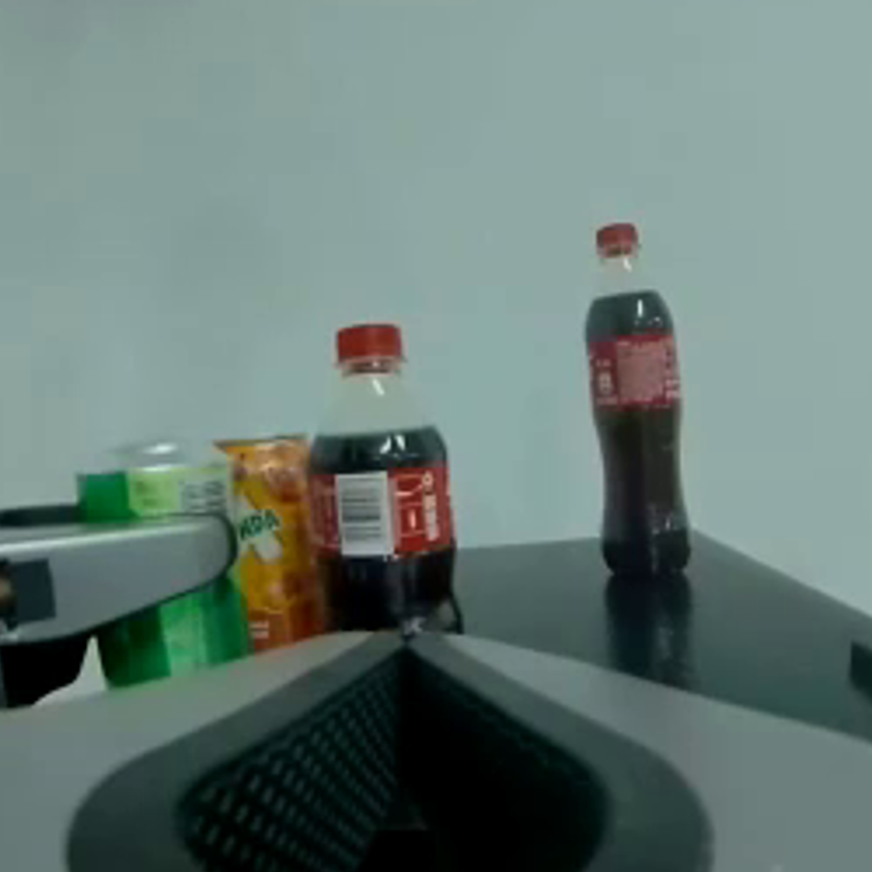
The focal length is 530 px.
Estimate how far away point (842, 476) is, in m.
0.600
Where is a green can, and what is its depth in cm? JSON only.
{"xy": [148, 483], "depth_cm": 18.2}
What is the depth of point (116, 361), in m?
0.805
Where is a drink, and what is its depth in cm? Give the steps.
Position in the image: (626, 326)
Opposite edges: (595, 402), (678, 396)
Size in pixels = sqrt((678 - 595)^2 + (402 - 396)^2) = 83 px
Real size ≈ 5.6 cm
Distance from the camera = focal length * real size / size in pixels = 530 * 5.6 / 83 = 35.8 cm
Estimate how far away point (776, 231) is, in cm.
62.8
